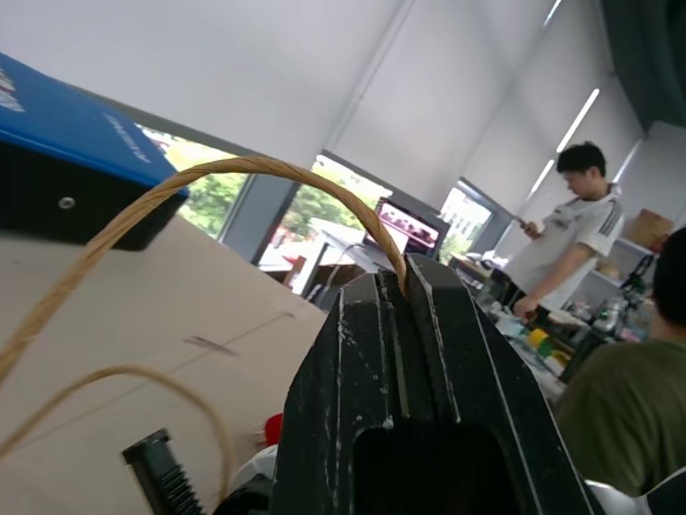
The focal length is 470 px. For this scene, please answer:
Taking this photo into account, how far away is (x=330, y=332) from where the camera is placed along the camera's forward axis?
70mm

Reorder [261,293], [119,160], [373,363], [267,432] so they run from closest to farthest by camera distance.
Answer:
[373,363], [267,432], [119,160], [261,293]

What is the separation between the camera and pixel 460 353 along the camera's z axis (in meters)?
0.063

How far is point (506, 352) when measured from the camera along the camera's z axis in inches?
2.57

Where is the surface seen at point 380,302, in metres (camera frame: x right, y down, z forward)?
(0.006, 0.007, 0.077)

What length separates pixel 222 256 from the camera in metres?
0.711

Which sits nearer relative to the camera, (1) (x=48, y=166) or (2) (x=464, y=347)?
(2) (x=464, y=347)

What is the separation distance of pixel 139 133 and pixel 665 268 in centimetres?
91.6

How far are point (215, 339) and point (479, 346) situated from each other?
45.2cm

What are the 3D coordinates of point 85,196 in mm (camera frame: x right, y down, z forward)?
(-250, -59, 454)

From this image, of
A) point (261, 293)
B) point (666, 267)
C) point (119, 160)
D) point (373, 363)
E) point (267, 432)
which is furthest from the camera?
point (666, 267)

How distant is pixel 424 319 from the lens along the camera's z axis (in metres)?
0.072

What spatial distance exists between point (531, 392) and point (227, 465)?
12.14 inches

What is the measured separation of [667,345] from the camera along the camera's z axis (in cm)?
81.5

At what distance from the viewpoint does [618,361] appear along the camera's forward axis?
2.677 ft

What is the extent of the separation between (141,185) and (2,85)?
0.467ft

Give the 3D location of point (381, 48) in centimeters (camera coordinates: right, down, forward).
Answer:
(13.1, -69.8, 154.1)

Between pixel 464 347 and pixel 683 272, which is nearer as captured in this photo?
pixel 464 347

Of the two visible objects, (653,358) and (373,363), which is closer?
(373,363)

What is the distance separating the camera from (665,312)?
0.858 meters

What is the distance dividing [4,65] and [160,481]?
462 mm

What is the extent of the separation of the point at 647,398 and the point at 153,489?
0.824 m

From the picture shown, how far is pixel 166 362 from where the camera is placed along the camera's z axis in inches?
15.85
